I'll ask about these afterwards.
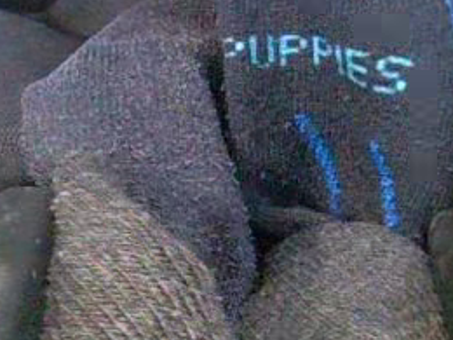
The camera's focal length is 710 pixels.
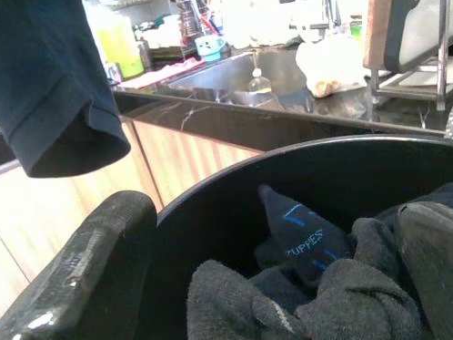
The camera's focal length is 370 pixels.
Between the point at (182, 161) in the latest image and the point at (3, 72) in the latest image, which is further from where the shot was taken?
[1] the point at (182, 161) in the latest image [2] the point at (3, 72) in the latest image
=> 1
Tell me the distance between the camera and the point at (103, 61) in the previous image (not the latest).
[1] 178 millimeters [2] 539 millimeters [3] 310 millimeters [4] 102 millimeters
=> 4
